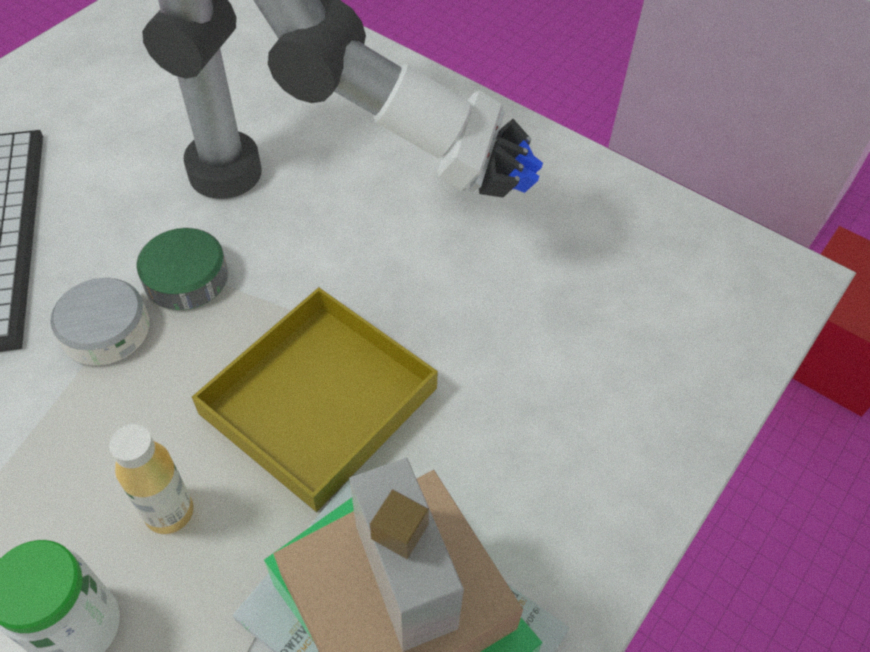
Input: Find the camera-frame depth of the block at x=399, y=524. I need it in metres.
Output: The camera is 0.51 m from the block at x=399, y=524.
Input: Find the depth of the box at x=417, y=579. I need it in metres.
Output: The camera is 0.51 m from the box at x=417, y=579.
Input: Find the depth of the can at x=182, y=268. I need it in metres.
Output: The camera is 0.86 m from the can at x=182, y=268.
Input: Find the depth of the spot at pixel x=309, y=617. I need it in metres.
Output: The camera is 0.58 m from the spot at pixel x=309, y=617.
